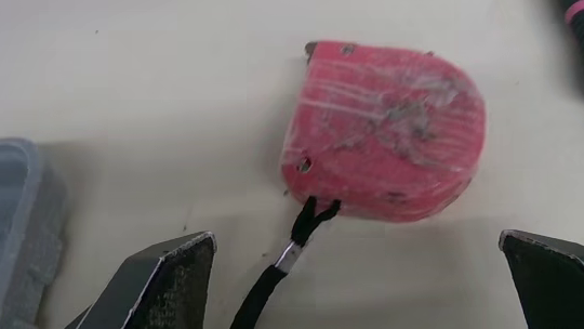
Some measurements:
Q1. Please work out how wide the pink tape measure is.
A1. 0.054 m

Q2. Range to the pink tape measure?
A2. 0.119 m or so.

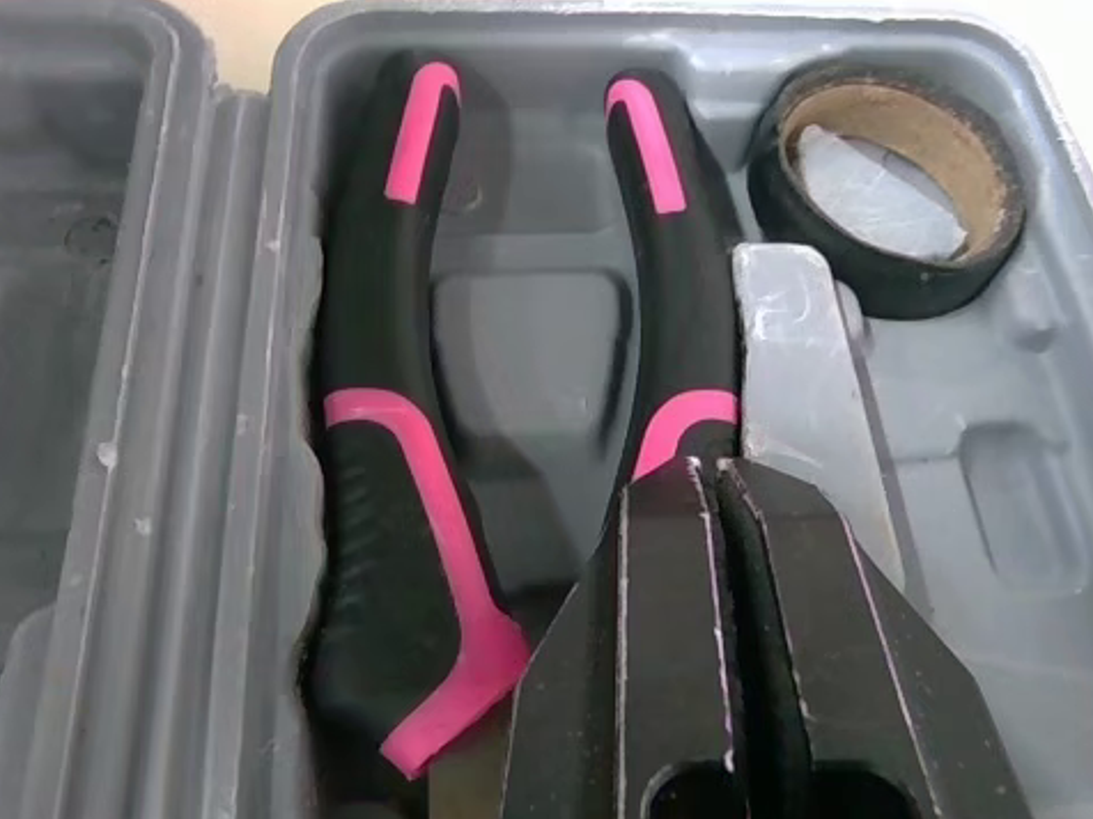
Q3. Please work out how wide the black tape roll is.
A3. 0.039 m

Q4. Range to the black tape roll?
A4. 0.132 m or so.

